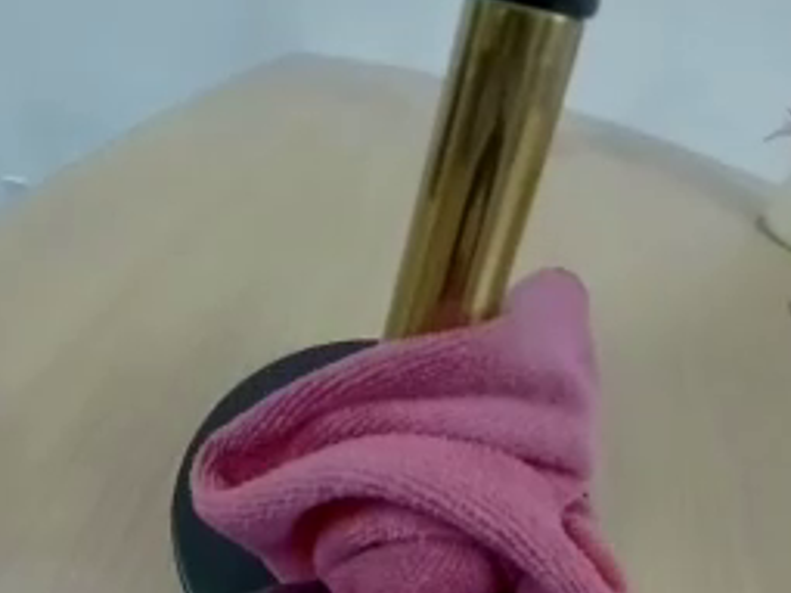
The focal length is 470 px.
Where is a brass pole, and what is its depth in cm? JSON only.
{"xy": [516, 51], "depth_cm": 5.4}
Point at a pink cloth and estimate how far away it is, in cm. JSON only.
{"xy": [420, 476], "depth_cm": 9.4}
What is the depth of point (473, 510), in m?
0.091
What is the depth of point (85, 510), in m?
0.141
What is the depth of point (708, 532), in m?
0.171
